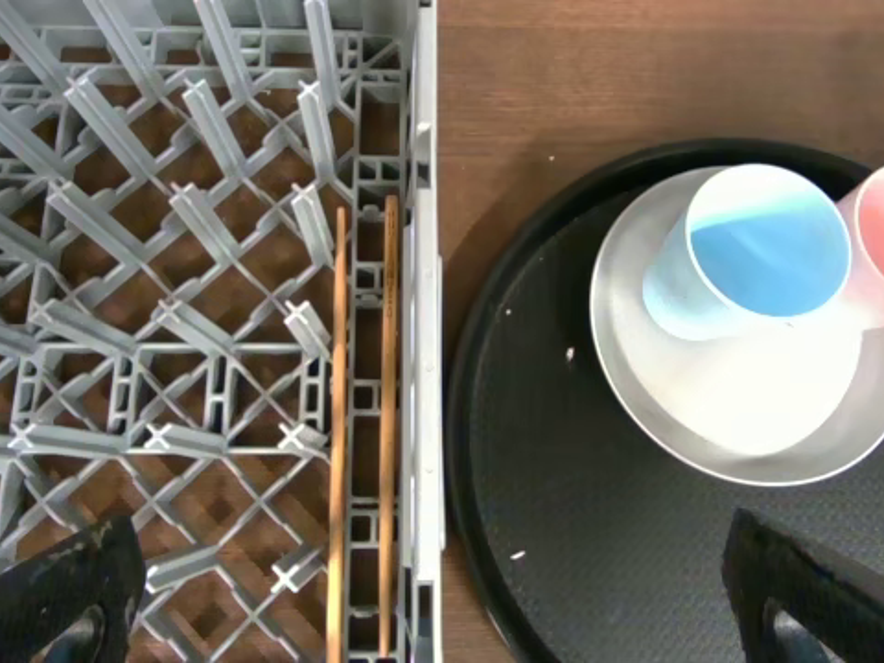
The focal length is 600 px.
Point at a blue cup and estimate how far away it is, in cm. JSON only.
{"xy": [750, 267], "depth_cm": 30.8}
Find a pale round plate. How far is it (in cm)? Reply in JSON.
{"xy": [770, 406], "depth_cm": 34.3}
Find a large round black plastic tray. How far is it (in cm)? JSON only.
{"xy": [593, 522], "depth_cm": 32.4}
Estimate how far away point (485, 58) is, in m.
0.397
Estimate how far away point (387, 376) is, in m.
0.319
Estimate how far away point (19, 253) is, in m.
0.314
